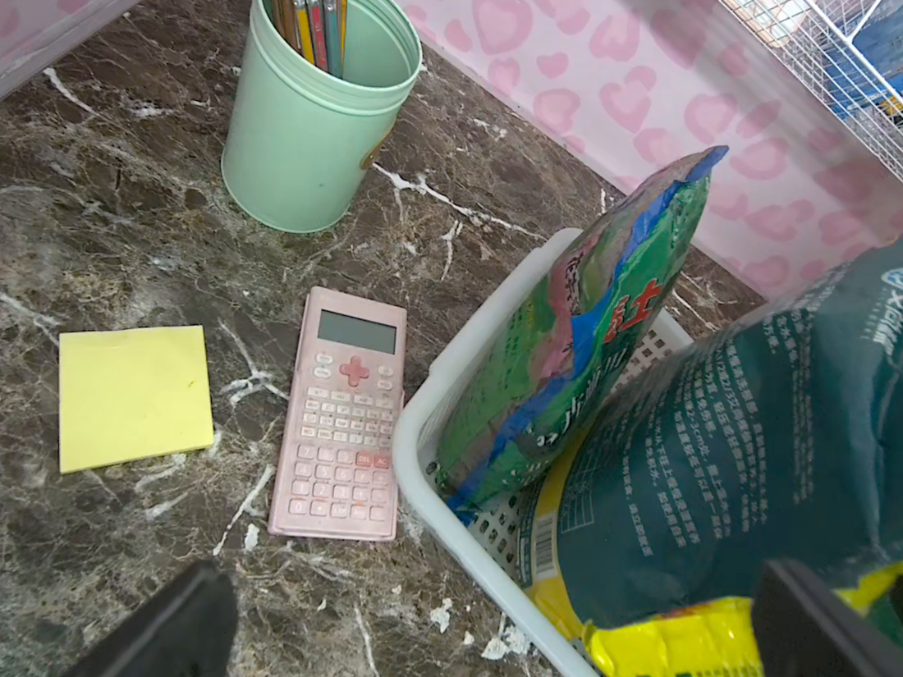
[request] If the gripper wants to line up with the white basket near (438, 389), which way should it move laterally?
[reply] left
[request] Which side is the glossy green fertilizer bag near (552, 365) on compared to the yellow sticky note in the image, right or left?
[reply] right
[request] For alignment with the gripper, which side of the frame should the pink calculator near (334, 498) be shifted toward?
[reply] right
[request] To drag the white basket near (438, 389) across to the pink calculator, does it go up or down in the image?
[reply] down
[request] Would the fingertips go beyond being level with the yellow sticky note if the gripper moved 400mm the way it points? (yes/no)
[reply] yes
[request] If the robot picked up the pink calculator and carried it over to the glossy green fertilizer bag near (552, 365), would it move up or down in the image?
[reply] up
